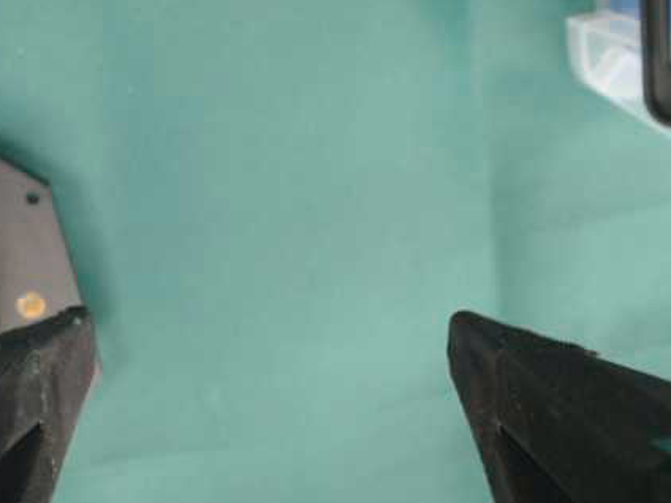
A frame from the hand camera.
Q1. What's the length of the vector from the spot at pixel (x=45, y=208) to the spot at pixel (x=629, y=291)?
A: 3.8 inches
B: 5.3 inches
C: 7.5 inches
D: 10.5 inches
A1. D: 10.5 inches

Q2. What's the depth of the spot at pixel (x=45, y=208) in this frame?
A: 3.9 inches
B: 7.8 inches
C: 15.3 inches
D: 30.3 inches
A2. C: 15.3 inches

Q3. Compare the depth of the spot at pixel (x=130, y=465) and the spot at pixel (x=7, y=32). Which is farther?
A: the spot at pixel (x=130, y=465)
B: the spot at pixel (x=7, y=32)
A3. A: the spot at pixel (x=130, y=465)

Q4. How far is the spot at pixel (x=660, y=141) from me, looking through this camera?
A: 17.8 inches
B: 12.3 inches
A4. A: 17.8 inches

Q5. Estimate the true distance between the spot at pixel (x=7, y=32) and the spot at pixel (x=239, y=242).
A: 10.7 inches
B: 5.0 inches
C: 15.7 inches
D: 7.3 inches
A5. B: 5.0 inches

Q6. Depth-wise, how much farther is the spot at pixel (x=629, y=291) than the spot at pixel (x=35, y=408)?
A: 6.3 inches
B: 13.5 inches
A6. B: 13.5 inches

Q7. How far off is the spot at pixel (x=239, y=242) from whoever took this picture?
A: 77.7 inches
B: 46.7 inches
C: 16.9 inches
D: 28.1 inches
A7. C: 16.9 inches

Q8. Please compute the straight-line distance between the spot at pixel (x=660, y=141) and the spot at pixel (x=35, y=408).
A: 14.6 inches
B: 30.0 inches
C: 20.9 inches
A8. A: 14.6 inches

